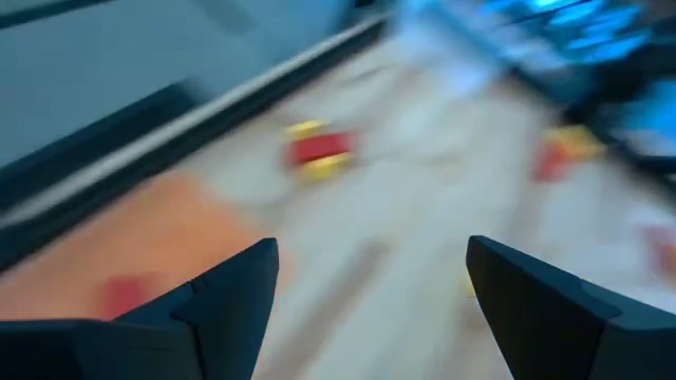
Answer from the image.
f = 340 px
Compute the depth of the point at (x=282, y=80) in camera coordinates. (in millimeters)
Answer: 439mm
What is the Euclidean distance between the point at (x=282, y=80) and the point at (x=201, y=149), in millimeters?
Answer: 143mm
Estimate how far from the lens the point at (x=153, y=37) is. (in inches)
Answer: 61.5in
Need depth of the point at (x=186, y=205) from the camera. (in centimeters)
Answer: 33.0cm
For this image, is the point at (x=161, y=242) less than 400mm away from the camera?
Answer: yes
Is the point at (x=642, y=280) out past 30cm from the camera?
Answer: yes
